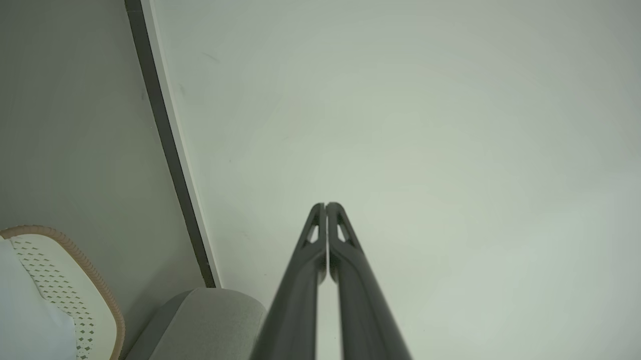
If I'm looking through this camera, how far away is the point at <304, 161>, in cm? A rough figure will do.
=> 73 cm
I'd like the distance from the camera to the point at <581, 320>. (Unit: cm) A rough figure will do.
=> 102 cm
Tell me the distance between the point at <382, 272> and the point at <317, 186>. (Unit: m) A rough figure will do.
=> 0.44 m
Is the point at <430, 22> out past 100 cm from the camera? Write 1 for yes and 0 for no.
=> 0
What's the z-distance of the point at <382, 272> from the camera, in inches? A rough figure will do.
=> 37 in
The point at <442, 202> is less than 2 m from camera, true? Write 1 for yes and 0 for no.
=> 1
